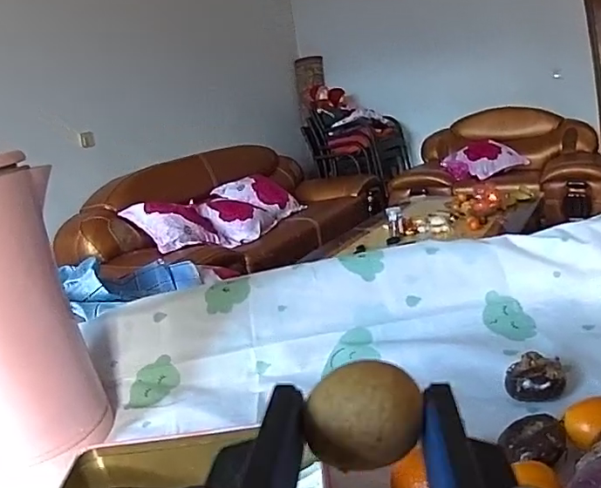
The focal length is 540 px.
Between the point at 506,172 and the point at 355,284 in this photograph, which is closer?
the point at 355,284

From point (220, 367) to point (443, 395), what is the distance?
14.49 inches

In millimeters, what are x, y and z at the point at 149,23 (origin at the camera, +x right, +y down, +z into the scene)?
(-1040, -1472, 3280)

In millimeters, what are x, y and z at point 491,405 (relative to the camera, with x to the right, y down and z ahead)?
(128, 110, 334)

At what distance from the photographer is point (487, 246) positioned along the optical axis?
1.638ft

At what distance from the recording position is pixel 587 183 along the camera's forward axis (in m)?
3.028

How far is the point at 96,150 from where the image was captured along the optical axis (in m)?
2.928

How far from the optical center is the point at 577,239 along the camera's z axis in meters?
0.488

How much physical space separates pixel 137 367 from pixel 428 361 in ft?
0.850

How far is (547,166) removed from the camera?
3.309 metres

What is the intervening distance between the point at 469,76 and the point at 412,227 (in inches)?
101.43

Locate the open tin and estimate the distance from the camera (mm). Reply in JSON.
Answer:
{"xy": [133, 458], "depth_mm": 292}

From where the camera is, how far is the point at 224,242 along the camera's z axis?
8.793 ft

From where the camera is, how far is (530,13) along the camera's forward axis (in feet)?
12.379

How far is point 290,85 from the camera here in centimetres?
470.9

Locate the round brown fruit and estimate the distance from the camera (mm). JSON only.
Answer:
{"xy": [363, 415], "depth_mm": 105}

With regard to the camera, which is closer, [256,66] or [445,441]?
[445,441]

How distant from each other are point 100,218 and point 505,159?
100.92 inches

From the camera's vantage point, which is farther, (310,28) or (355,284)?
(310,28)
